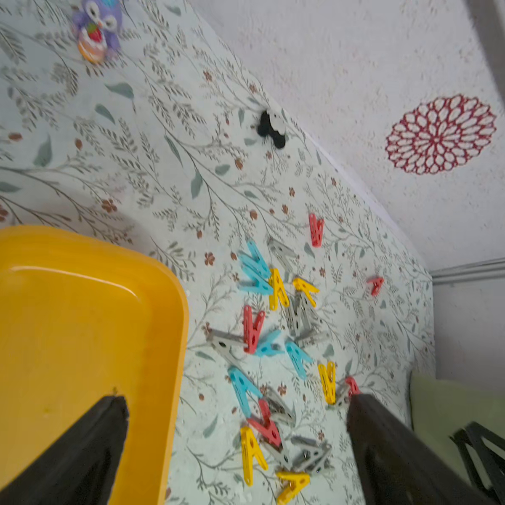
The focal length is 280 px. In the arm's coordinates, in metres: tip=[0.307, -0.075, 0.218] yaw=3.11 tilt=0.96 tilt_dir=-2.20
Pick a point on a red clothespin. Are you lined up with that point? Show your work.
Red clothespin: pixel (316, 223)
Spot straight below the gripper: (100, 364)
Gap right in the image ≈ 0.310 m
Gap up in the image ≈ 0.194 m
Image right, in the arm's axes = (cos(yaw), sin(yaw)) = (cos(3.11), sin(3.11)) = (-1.000, 0.032)
Image up, in the arm's axes = (-sin(yaw), cos(yaw)) = (-0.032, -1.000)
Move = gap right × image right + gap up × image up = 0.310 × (-1.000, 0.032) + 0.194 × (-0.032, -1.000) = (-0.316, -0.184) m
Target = tip + move = (0.307, -0.075) + (-0.316, -0.184) = (-0.009, -0.259) m
Length of the move = √((-0.316)² + (-0.184)²) = 0.366 m
Lined up (within 0.02 m)? 0.366 ≥ 0.02, so no
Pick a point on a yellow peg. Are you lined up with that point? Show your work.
Yellow peg: pixel (251, 451)
Spot straight below the gripper: (100, 364)
Gap right in the image ≈ 0.169 m
Gap up in the image ≈ -0.096 m
Image right, in the arm's axes = (cos(yaw), sin(yaw)) = (cos(3.11), sin(3.11)) = (-1.000, 0.032)
Image up, in the arm's axes = (-sin(yaw), cos(yaw)) = (-0.032, -1.000)
Move = gap right × image right + gap up × image up = 0.169 × (-1.000, 0.032) + (-0.096) × (-0.032, -1.000) = (-0.166, 0.101) m
Target = tip + move = (0.307, -0.075) + (-0.166, 0.101) = (0.141, 0.026) m
Length of the move = √((-0.166)² + 0.101²) = 0.194 m
Lined up (within 0.02 m)? 0.194 ≥ 0.02, so no
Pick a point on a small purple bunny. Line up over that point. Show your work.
Small purple bunny: pixel (97, 22)
Spot straight below the gripper: (100, 364)
Gap right in the image ≈ -0.047 m
Gap up in the image ≈ 0.295 m
Image right, in the arm's axes = (cos(yaw), sin(yaw)) = (cos(3.11), sin(3.11)) = (-1.000, 0.032)
Image up, in the arm's axes = (-sin(yaw), cos(yaw)) = (-0.032, -1.000)
Move = gap right × image right + gap up × image up = -0.047 × (-1.000, 0.032) + 0.295 × (-0.032, -1.000) = (0.038, -0.297) m
Target = tip + move = (0.307, -0.075) + (0.038, -0.297) = (0.345, -0.372) m
Length of the move = √(0.038² + (-0.297)²) = 0.299 m
Lined up to begin with (within 0.02 m)? 0.299 ≥ 0.02, so no
